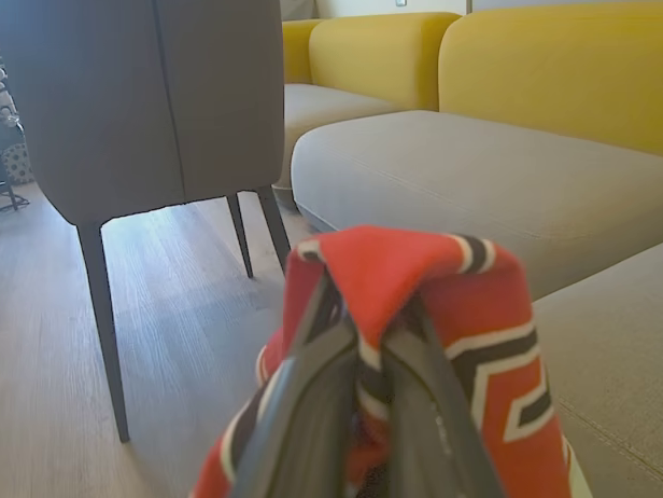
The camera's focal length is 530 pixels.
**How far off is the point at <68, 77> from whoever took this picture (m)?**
~0.715m

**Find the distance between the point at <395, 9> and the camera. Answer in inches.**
~100.5in

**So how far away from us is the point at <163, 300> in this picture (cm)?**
~147.3cm

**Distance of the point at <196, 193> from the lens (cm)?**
~90.4cm

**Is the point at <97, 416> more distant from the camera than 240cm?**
No

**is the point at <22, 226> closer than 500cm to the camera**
Yes

